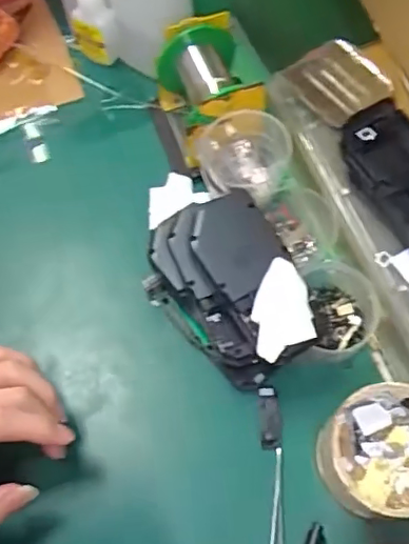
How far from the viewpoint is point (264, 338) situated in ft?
1.266

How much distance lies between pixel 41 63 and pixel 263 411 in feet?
1.230

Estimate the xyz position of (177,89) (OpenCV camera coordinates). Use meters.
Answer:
(-0.023, -0.160, 0.533)

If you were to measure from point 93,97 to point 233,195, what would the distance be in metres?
0.205

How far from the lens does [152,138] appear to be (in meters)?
0.531

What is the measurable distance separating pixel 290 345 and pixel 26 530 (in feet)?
0.719

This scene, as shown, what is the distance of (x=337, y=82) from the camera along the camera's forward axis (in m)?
0.479

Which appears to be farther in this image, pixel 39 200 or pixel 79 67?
pixel 79 67

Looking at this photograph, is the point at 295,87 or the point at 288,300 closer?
the point at 288,300

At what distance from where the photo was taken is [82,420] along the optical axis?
442mm

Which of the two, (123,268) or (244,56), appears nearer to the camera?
(123,268)

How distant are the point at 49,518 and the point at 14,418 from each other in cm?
10.0

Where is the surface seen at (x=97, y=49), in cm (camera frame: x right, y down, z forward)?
(-9.7, -20.1, 55.2)

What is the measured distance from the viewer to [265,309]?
392 millimetres

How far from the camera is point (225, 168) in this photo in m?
0.489

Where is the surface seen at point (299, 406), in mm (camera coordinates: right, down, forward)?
(70, 99, 441)

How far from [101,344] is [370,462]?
0.212 m

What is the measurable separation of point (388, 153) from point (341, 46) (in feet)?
0.402

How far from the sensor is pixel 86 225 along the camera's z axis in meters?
0.508

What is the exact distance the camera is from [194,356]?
44.9 cm

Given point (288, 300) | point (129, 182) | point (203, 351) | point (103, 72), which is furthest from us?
point (103, 72)

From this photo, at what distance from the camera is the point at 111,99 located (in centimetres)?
55.2

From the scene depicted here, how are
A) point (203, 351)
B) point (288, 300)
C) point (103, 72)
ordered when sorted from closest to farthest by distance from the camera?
1. point (288, 300)
2. point (203, 351)
3. point (103, 72)
